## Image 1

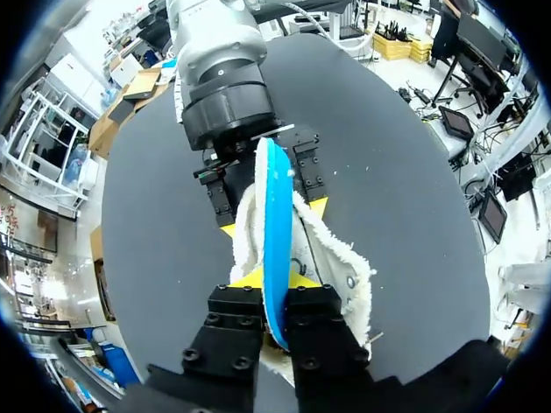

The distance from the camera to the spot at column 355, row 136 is 0.226 m.
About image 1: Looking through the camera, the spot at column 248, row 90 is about 0.095 m away.
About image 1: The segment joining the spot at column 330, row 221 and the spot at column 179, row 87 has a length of 0.234 m.
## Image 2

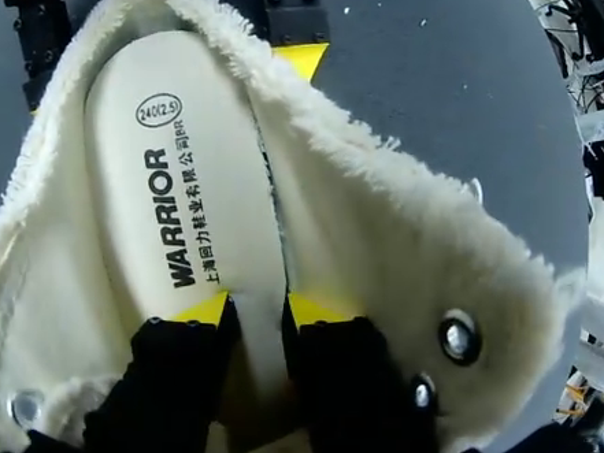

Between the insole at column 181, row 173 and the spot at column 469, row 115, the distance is 0.138 m.
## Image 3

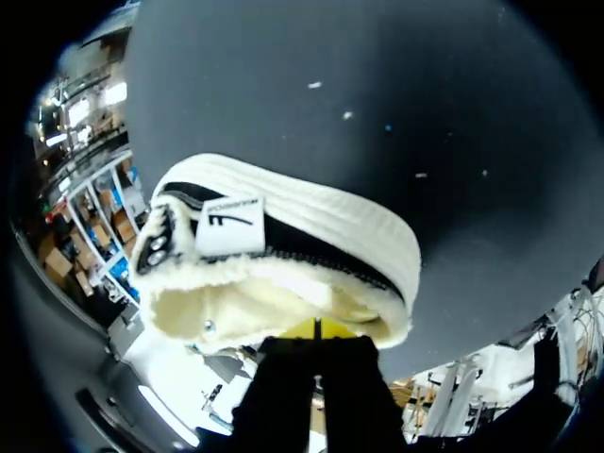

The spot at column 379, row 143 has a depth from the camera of 0.078 m.
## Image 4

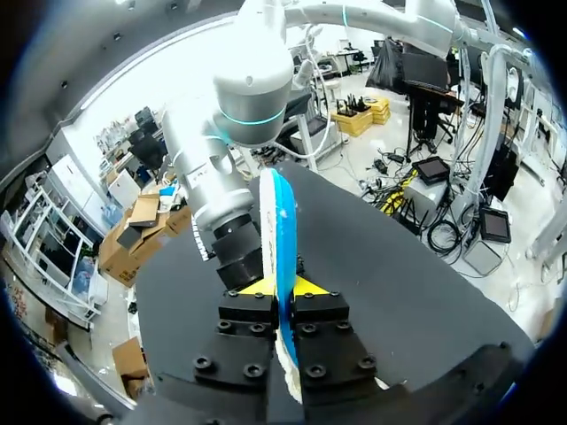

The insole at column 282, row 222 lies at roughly 0.084 m from the camera.
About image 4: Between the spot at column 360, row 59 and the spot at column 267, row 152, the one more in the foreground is the spot at column 267, row 152.
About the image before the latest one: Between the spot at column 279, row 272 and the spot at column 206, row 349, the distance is 0.104 m.
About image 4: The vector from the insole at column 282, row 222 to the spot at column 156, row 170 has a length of 3.512 m.
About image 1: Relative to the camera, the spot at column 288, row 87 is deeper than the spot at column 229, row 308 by 0.201 m.
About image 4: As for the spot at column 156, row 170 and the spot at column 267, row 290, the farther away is the spot at column 156, row 170.
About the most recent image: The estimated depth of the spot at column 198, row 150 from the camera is 0.237 m.
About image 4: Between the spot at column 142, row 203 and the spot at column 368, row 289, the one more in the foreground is the spot at column 368, row 289.
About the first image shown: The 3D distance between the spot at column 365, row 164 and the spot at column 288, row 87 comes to 0.190 m.
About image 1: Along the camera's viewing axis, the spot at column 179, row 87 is 0.155 m out.
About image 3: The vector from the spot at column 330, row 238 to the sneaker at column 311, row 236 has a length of 0.008 m.
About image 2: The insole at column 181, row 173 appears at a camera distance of 0.088 m.
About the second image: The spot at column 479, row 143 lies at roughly 0.126 m from the camera.
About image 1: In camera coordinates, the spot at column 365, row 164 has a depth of 0.214 m.
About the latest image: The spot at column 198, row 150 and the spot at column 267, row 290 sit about 0.224 m from each other.
